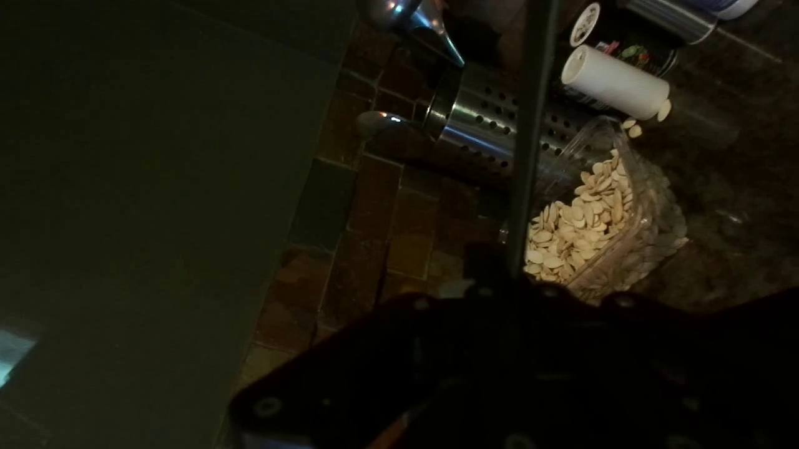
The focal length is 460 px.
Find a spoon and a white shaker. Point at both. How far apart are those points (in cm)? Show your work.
Spoon: pixel (381, 123), depth ~ 44.4 cm
White shaker: pixel (618, 82), depth ~ 42.1 cm
Difference across the image ~ 22.1 cm
Depth difference = 44.4 - 42.1 = 2.3 cm
Total distance = sqrt(difference across the image**2 + depth difference**2) = sqrt(22.1**2 + 2.3**2) = 22.2 cm
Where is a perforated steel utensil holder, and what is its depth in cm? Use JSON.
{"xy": [481, 124], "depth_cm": 45.0}
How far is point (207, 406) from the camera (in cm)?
34.8
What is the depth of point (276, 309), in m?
0.40
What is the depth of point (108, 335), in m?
0.35
